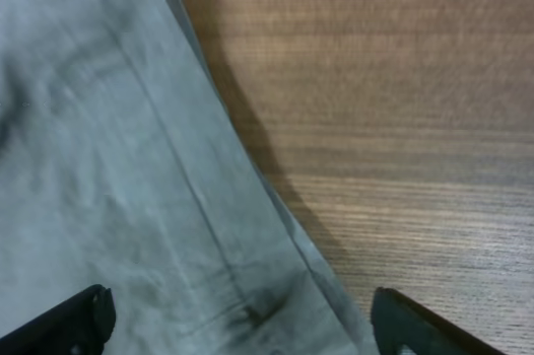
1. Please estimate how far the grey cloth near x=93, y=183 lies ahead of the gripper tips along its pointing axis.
Roughly 7.8 cm.
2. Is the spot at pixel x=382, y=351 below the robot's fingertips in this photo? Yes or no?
Yes.
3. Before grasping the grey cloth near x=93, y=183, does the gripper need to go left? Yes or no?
Yes
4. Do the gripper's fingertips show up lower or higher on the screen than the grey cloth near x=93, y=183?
Lower.
